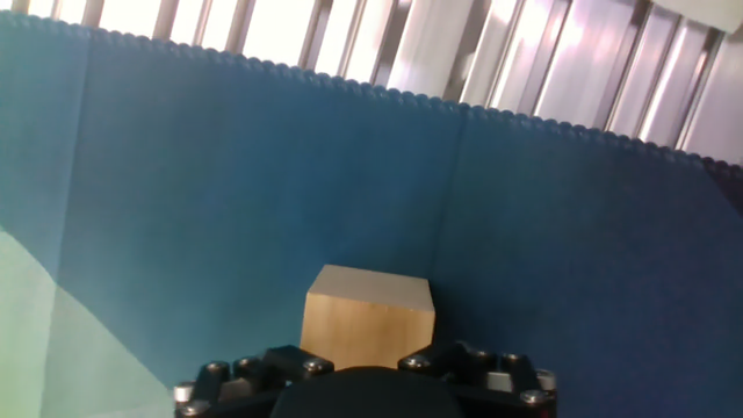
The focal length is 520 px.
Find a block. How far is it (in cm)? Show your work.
Pixel: (369, 314)
Opposite edges: (304, 312), (432, 330)
Span in pixels = sqrt((432 - 304)**2 + (330 - 312)**2) = 129 px
Physical span ~ 5.9 cm
Depth = focal length * physical span / span in pixels = 520 * 5.9 / 129 = 23.8 cm
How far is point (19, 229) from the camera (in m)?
0.305
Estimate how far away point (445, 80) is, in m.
0.286
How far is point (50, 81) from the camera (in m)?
0.295
